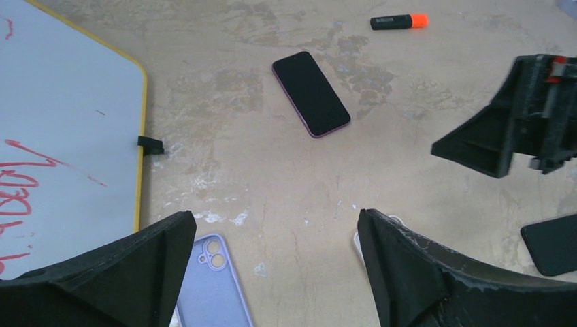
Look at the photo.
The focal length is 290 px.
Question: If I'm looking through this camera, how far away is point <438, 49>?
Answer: Approx. 53.0 cm.

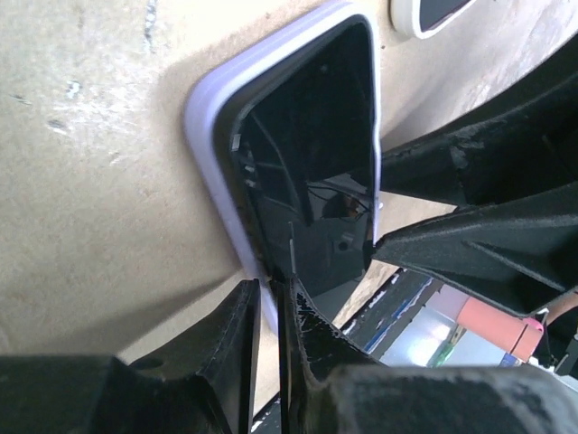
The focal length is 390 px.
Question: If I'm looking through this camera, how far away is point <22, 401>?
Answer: Approx. 3.0 cm.

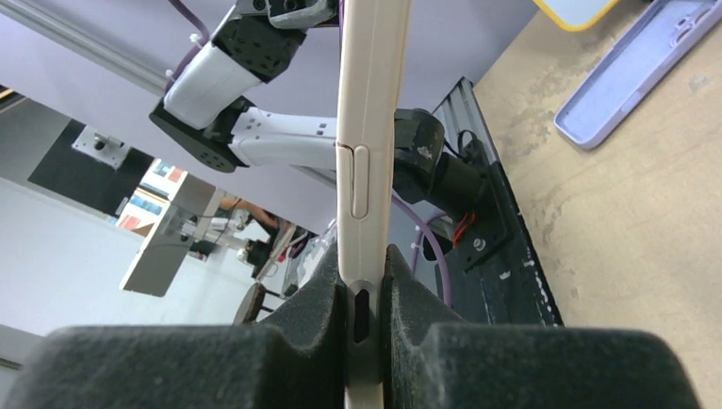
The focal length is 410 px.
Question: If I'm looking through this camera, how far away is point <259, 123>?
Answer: Approx. 50.5 cm.

